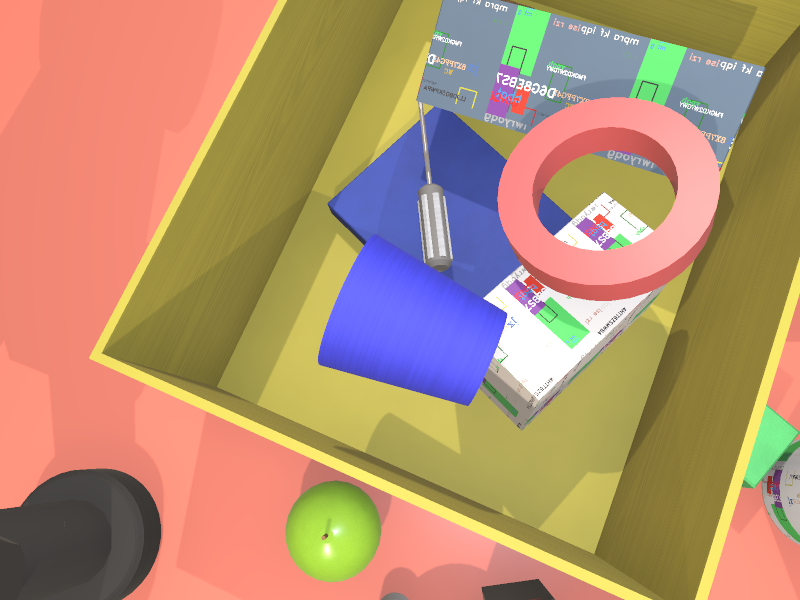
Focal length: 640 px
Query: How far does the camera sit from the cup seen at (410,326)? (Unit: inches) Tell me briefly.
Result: The depth is 11.8in.
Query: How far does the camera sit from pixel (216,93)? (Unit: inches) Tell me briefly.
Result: The depth is 20.9in.
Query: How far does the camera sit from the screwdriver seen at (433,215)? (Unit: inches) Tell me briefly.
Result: The depth is 17.6in.
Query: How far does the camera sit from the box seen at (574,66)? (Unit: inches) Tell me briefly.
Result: The depth is 15.4in.
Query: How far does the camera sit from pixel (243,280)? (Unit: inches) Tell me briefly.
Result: The depth is 17.4in.
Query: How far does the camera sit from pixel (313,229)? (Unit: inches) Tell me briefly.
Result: The depth is 19.5in.
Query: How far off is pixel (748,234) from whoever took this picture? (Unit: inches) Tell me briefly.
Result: That's 15.0in.
